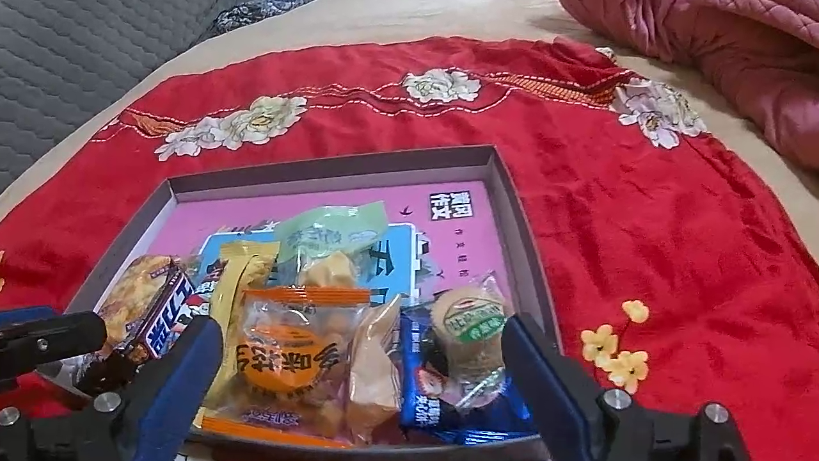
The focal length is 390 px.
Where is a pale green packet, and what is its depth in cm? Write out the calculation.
Pixel: (321, 232)
Endpoints: (275, 240), (387, 223)
Size in the image = √((387 − 275)² + (240 − 223)²) = 113 px
True size ≈ 7.6 cm
Distance from the camera = focal length × true size ÷ size in the image = 390 × 7.6 ÷ 113 = 26.2 cm
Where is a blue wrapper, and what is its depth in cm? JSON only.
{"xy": [431, 396], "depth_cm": 14.9}
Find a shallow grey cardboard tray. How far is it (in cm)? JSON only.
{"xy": [445, 165], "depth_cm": 30.7}
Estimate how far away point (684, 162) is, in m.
0.288
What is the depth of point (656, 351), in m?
0.161
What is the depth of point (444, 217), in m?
0.280
